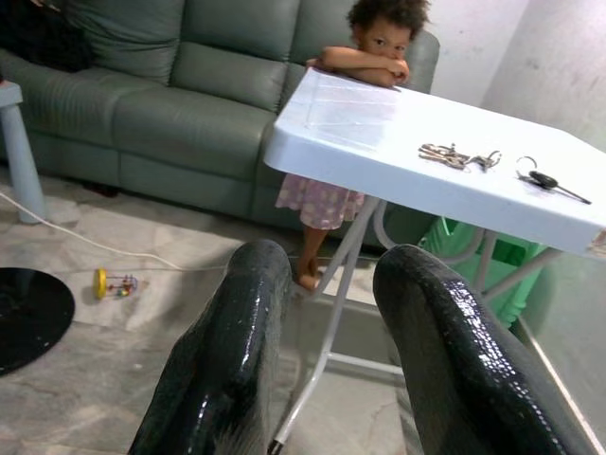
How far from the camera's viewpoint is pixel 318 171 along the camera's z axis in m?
0.41

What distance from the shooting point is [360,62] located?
3.140 ft

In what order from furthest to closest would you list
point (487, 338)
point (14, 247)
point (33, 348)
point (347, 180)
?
point (14, 247) > point (33, 348) > point (347, 180) > point (487, 338)

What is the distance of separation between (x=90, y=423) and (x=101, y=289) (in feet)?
1.15

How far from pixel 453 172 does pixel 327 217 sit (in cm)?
75.9

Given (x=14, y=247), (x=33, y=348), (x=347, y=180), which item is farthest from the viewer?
(x=14, y=247)

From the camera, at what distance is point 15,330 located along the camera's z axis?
90.1 centimetres

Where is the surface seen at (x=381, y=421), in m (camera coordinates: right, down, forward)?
(0.177, 0.501, 0.961)

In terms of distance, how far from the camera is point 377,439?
918 mm

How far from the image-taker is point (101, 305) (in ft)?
3.45

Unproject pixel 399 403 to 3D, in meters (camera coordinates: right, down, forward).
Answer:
(0.236, 0.482, 1.019)

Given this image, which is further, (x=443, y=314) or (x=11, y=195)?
(x=11, y=195)

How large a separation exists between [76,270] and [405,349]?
1282 millimetres

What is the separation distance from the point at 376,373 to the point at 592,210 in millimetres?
786

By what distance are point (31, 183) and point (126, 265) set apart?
0.40 metres

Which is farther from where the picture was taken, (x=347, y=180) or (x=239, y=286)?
(x=347, y=180)

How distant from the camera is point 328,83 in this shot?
30.96 inches

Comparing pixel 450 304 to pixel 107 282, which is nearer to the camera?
pixel 450 304

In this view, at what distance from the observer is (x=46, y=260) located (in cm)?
114.3

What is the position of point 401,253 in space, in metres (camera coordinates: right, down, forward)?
(0.022, 0.008, 0.095)

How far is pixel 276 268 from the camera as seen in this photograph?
0.09m

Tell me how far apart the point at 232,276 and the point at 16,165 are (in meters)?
1.41

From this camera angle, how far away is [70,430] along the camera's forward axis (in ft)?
2.58
